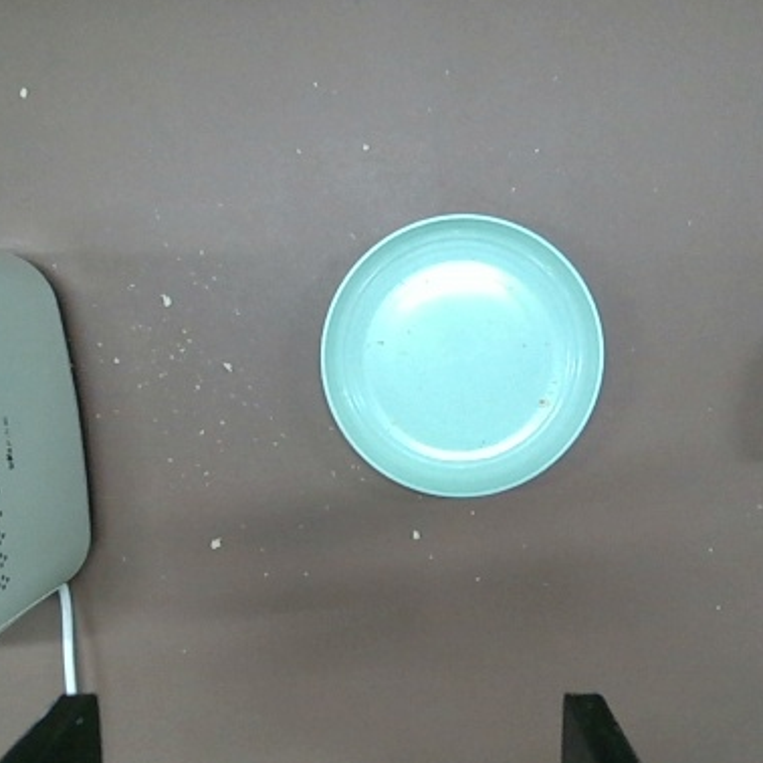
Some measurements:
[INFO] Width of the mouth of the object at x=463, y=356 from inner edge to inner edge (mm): 186
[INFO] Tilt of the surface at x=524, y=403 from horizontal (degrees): 1
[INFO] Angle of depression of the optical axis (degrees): 85
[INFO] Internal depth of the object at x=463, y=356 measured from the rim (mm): 17
